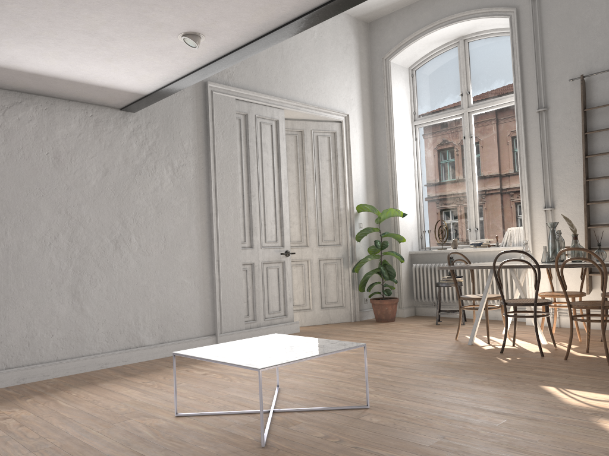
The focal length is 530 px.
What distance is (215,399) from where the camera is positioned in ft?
11.8

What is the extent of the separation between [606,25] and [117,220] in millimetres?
5500

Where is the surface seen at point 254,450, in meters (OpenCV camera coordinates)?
(-0.25, 1.08, 2.61)

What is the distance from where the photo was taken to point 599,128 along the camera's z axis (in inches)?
225

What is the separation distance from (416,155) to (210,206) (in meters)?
3.59

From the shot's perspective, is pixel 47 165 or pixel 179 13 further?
pixel 47 165

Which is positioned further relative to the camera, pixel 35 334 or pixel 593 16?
pixel 593 16

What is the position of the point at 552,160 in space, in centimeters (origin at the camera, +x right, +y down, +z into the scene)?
(286, -84, 607)

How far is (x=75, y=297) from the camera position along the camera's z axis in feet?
15.5

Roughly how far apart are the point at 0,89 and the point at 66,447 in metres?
3.12

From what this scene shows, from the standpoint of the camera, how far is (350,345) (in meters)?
3.20

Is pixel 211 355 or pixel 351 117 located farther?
pixel 351 117

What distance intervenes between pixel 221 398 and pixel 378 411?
43.8 inches

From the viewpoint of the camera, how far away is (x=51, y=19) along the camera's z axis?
10.5 ft

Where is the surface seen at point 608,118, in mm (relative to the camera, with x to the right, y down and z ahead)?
(3260, -1227, 5663)

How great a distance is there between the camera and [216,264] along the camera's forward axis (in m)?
5.80

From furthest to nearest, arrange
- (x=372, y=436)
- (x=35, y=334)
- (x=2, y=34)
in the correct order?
1. (x=35, y=334)
2. (x=2, y=34)
3. (x=372, y=436)

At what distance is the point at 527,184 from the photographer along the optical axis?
6.24m

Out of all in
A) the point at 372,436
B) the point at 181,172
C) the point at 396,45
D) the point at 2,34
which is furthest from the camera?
the point at 396,45

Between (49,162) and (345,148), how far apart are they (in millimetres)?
4019

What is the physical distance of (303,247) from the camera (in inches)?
281

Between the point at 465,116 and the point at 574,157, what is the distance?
1.82m

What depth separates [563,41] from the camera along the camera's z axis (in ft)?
19.6
